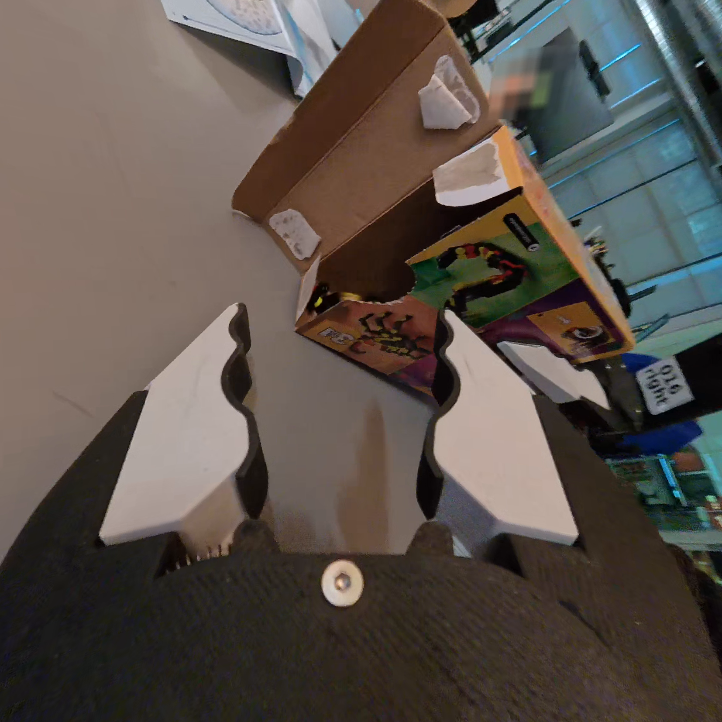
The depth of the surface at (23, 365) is 10.9 centimetres.
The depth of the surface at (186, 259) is 16.7 centimetres.
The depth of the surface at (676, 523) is 447.0 centimetres.
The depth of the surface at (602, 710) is 4.3 centimetres.
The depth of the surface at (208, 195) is 19.0 centimetres.
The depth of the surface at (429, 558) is 5.5 centimetres.
